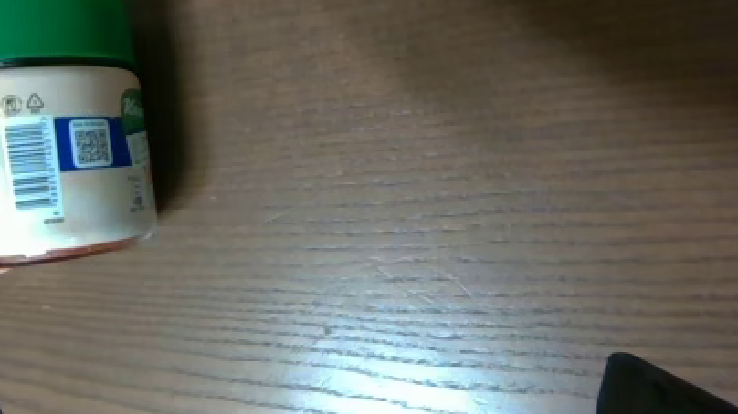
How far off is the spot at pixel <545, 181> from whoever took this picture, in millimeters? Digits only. 194
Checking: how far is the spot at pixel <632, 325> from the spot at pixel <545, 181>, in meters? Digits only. 0.051
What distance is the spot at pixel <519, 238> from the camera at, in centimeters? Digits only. 19.8
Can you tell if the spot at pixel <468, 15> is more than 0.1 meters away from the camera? Yes.
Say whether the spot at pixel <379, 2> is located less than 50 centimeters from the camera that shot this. Yes.
